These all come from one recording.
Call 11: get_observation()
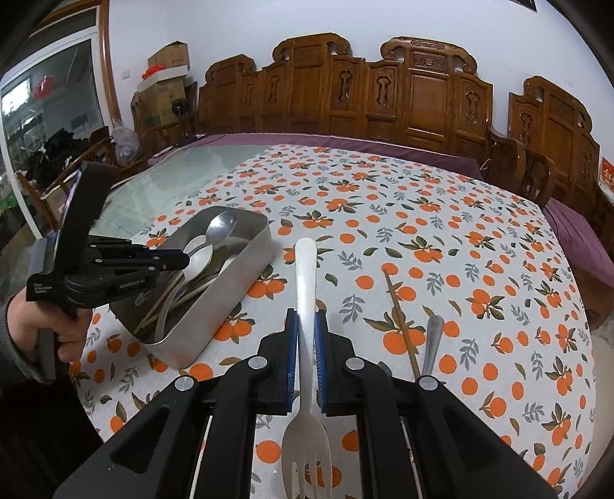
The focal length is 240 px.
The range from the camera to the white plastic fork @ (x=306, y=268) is 144 millimetres.
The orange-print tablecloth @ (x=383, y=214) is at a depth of 373 millimetres.
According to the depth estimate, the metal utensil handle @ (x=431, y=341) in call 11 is 204 millimetres from the camera.
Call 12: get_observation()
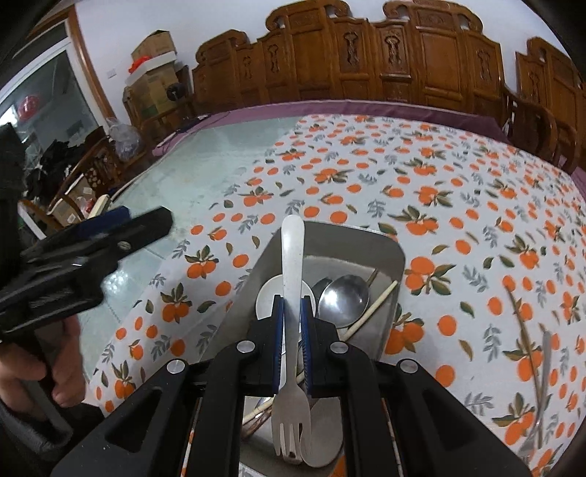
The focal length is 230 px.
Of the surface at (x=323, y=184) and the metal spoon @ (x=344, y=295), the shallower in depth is the metal spoon @ (x=344, y=295).
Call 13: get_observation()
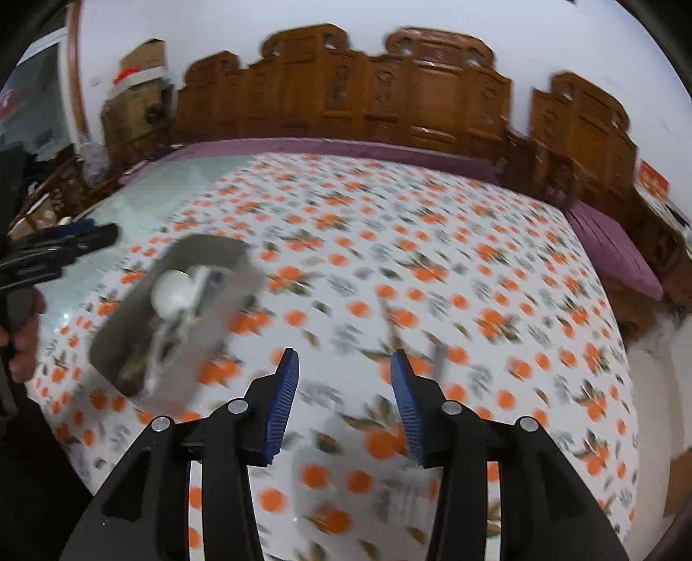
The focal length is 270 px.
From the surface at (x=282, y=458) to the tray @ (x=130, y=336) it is 226 millimetres.
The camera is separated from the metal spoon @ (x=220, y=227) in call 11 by 269 millimetres.
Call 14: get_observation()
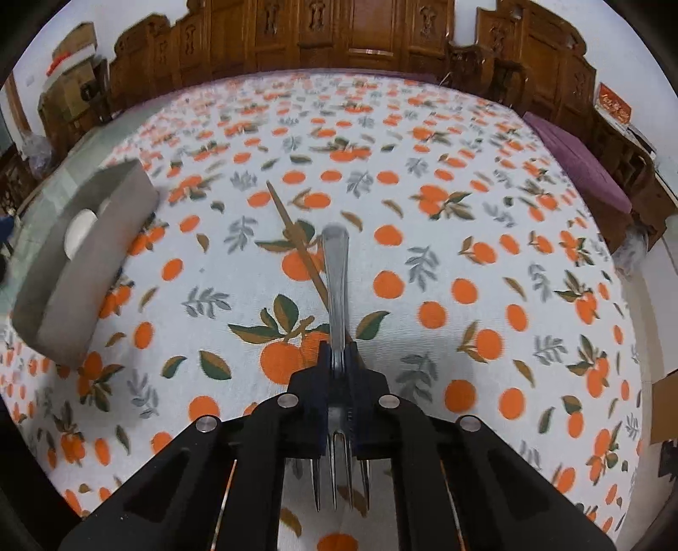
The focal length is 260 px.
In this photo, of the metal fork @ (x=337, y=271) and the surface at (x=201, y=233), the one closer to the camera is the metal fork @ (x=337, y=271).
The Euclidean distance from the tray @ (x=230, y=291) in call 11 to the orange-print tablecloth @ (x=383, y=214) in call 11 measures 271 millimetres.
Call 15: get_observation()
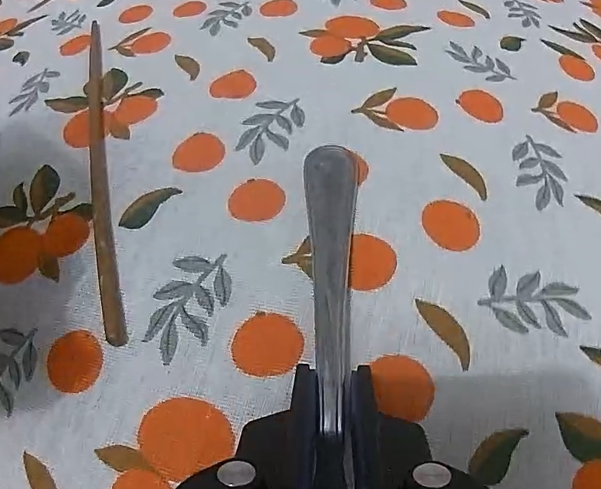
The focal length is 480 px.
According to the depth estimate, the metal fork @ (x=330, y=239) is 153 millimetres from the camera.
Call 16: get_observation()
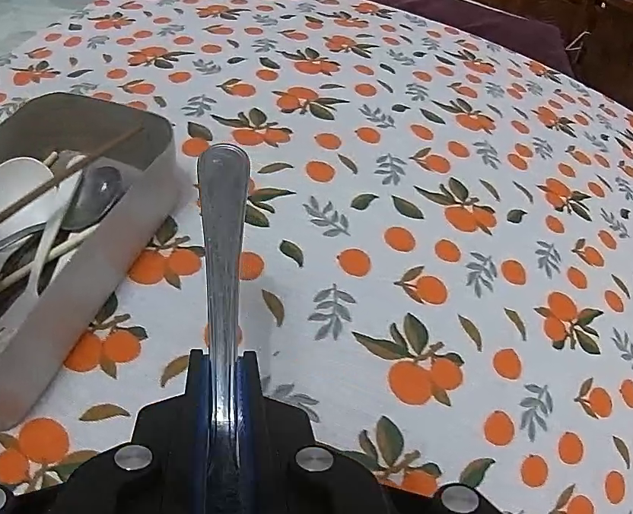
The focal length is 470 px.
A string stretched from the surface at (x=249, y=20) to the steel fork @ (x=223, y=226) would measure 433 millimetres.
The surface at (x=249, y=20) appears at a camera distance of 498 millimetres.
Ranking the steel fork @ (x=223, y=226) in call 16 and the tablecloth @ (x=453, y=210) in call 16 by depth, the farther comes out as the tablecloth.
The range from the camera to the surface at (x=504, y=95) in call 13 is 789 millimetres.
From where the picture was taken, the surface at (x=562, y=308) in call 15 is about 138 millimetres away.
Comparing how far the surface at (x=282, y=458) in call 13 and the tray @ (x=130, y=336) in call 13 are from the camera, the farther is the tray @ (x=130, y=336) in call 13.
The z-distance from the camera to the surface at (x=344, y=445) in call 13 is 186 millimetres.
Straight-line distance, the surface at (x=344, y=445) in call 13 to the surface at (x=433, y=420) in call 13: 147 millimetres.
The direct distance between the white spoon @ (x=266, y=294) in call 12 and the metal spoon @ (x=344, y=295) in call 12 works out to 70 millimetres.
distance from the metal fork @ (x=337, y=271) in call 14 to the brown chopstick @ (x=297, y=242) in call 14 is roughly 43 millimetres
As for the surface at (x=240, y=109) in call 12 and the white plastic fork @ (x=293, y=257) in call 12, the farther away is the surface at (x=240, y=109) in call 12.
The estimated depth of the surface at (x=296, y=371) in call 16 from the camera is 241 millimetres.
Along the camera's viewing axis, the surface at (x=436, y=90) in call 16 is 454 millimetres out.
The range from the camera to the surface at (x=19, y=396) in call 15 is 128 millimetres.
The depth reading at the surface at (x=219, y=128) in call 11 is 1573 millimetres.
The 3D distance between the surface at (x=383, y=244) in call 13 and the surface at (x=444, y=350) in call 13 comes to 175 millimetres.
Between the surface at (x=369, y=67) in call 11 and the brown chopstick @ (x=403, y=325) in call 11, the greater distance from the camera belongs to the surface at (x=369, y=67) in call 11.
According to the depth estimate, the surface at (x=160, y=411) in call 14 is 122 millimetres from the camera.
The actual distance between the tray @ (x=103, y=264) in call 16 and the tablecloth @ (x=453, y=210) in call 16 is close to 244 millimetres.
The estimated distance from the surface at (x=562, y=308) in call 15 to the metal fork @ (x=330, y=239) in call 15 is 80 millimetres.
